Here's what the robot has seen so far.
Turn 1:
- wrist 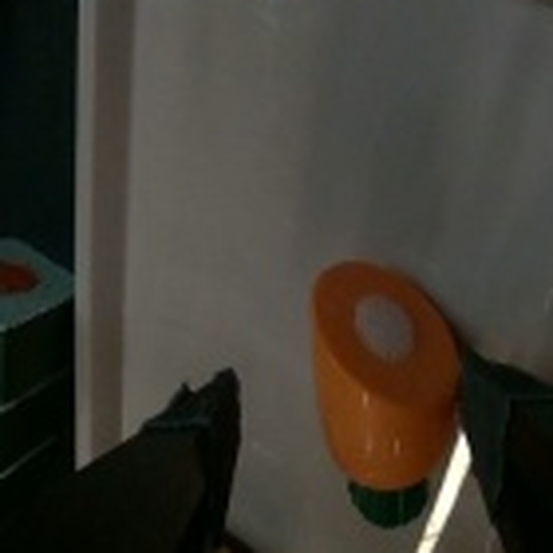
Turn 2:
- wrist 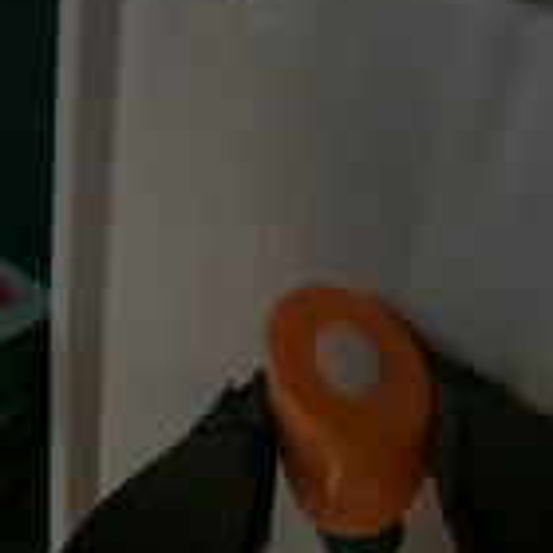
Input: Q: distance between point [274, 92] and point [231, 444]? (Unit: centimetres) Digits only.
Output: 7.8
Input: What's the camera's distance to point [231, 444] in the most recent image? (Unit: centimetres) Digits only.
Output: 10.5
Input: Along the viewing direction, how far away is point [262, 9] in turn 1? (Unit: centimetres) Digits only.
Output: 17.1
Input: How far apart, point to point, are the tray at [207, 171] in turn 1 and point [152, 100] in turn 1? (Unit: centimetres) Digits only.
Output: 2.5
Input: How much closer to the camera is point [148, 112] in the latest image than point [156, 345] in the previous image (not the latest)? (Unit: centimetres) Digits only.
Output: 3.2
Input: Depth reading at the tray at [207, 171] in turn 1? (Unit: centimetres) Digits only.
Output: 18.8
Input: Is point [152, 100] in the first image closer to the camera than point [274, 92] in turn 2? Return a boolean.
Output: false
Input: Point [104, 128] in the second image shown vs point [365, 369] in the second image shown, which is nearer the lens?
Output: point [365, 369] in the second image shown
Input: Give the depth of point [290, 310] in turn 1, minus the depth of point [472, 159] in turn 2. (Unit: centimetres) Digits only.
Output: 4.2
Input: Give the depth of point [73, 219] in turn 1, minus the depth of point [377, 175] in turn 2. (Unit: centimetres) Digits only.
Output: 6.8
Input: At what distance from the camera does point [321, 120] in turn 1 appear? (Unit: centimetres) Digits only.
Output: 16.8
